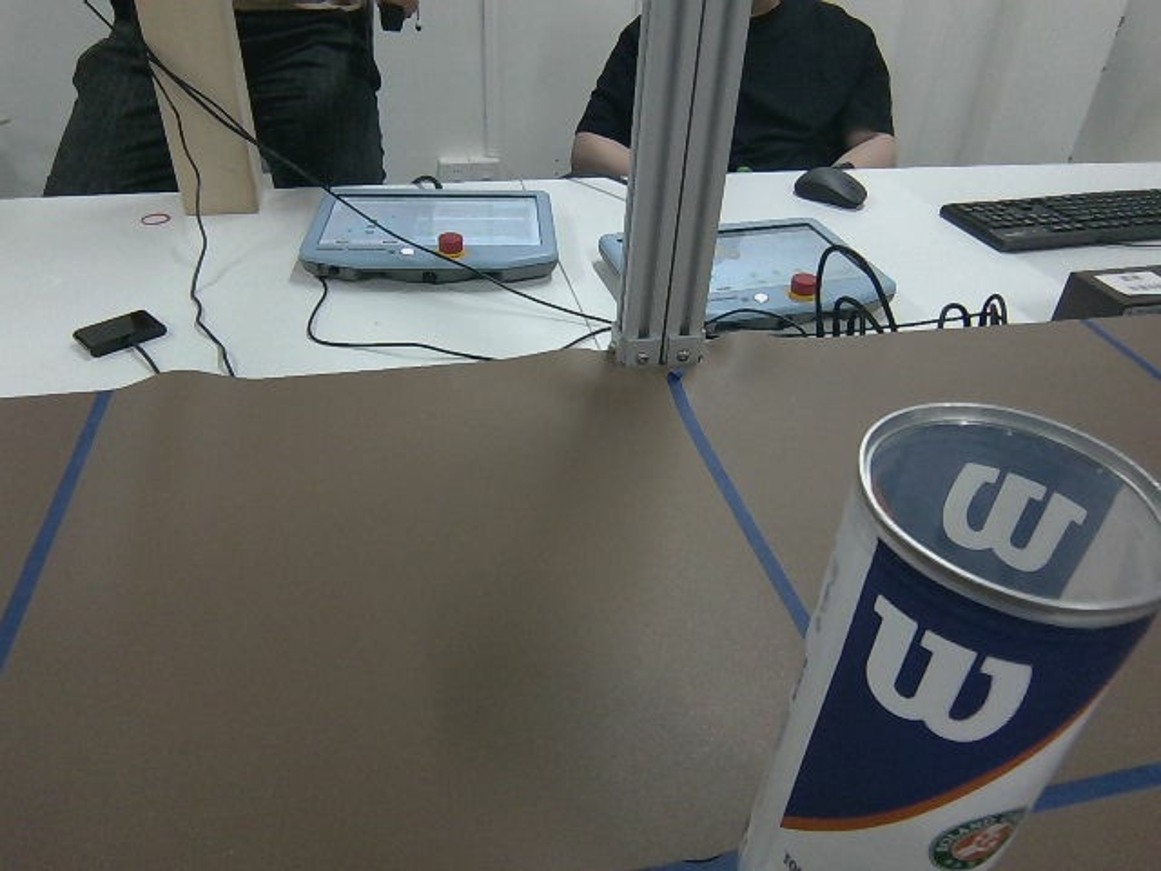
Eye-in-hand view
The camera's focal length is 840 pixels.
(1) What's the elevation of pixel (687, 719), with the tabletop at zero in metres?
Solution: 0.000 meters
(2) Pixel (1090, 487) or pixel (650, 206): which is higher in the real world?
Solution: pixel (1090, 487)
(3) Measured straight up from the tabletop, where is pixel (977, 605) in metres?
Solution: 0.205 meters
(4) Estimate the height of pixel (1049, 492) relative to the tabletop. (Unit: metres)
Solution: 0.192 meters
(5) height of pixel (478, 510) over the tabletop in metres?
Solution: 0.000 meters
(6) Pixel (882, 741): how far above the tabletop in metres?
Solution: 0.150 meters
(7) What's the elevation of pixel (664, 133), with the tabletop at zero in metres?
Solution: 0.177 meters
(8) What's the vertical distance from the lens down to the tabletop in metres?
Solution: 0.336 meters
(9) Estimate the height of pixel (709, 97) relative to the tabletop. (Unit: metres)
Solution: 0.200 meters
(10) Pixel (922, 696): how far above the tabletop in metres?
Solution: 0.172 meters
